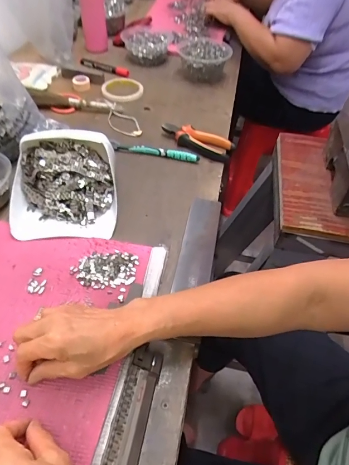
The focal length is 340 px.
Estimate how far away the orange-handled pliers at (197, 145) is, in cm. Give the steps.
Edges: (161, 127), (228, 156)
Actual size across the line of sight ≈ 14.6 cm
Size in the image = √((228 - 161)² + (156 - 127)²) = 73 px
Distance = focal length × actual size / size in the image = 340 × 14.6 / 73 = 68.0 cm
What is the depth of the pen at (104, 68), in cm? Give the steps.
Edges: (80, 60), (129, 74)
Actual size across the line of sight ≈ 13.0 cm
Size in the image = √((129 - 80)² + (74 - 60)²) = 51 px
Distance = focal length × actual size / size in the image = 340 × 13.0 / 51 = 86.7 cm
